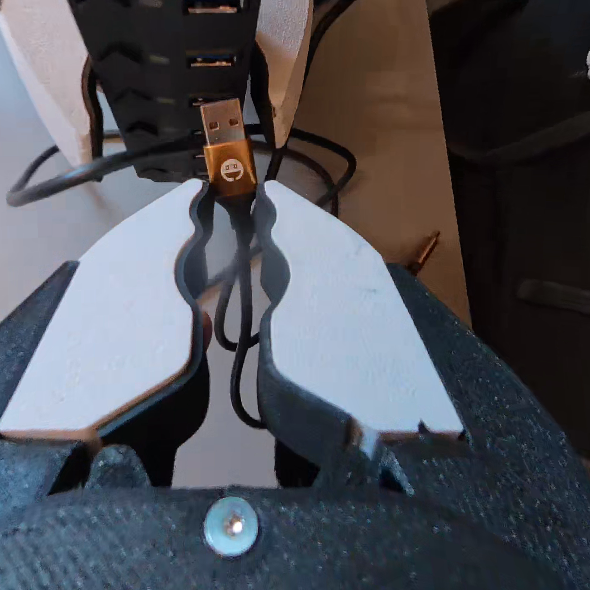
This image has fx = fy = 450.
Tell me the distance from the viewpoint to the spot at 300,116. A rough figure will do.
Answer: 0.26 m
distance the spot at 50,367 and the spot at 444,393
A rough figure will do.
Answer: 0.06 m
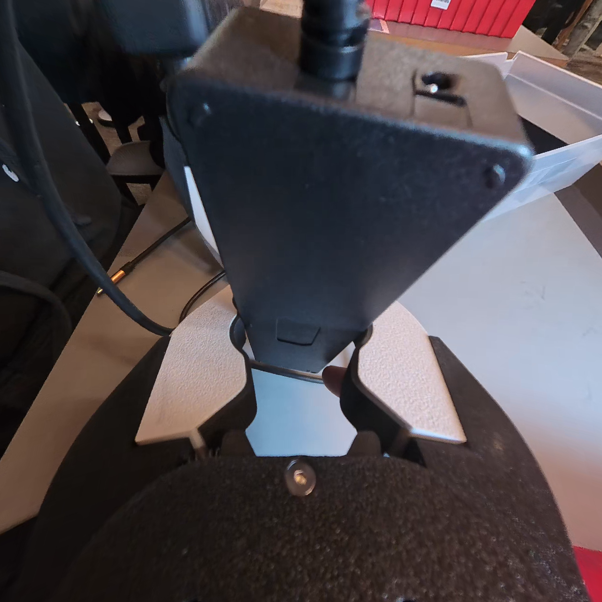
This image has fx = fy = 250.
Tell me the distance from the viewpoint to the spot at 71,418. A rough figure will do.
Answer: 0.18 m
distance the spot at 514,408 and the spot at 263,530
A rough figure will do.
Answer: 0.25 m
